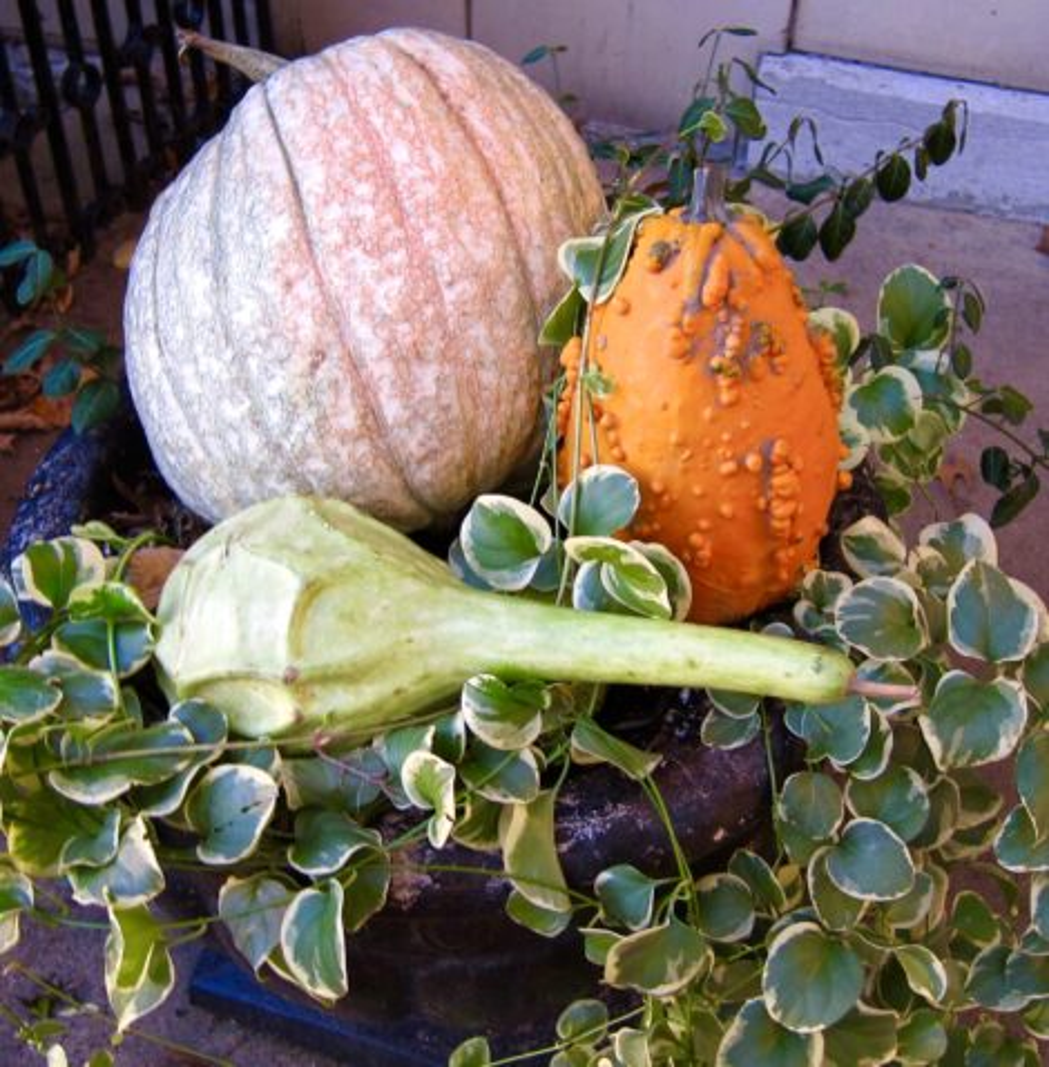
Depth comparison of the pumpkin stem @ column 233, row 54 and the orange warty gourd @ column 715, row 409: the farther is the pumpkin stem.
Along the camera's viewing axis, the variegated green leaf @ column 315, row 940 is 88.2 cm out.
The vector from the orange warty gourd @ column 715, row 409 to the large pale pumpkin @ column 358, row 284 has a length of 19.4 cm.
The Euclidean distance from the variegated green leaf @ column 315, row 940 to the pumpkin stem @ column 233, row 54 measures 50.6 cm.
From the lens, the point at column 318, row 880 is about 90.5 cm away.
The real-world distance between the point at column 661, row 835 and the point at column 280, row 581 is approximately 21.3 cm.
